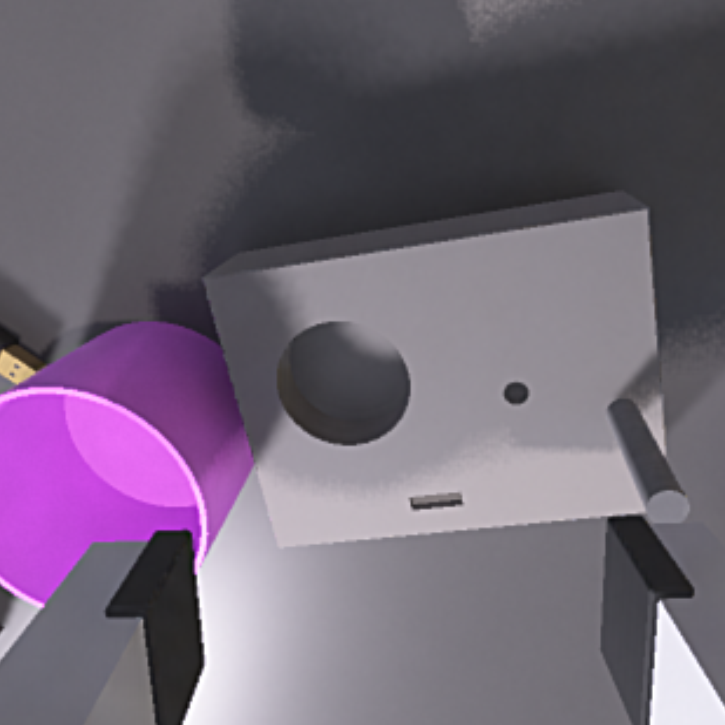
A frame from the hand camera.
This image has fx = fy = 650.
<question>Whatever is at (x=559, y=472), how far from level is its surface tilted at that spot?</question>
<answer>0°</answer>
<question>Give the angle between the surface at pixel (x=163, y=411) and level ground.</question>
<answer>89°</answer>
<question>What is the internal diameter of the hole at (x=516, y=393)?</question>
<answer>0.7 centimeters</answer>
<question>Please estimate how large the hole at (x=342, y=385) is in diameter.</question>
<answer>3.7 centimeters</answer>
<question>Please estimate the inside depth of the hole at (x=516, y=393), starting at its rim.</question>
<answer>0.4 centimeters</answer>
